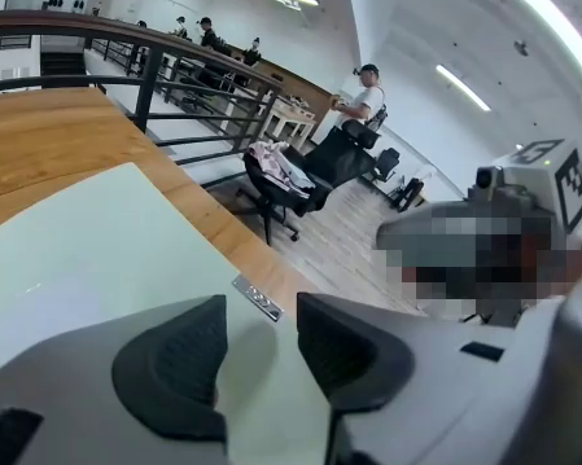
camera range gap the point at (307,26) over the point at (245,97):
2.19m
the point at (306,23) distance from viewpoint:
3.41m
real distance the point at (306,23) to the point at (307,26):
0.08m
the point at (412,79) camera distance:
3.56m
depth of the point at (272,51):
4.02m
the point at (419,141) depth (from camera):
4.24m
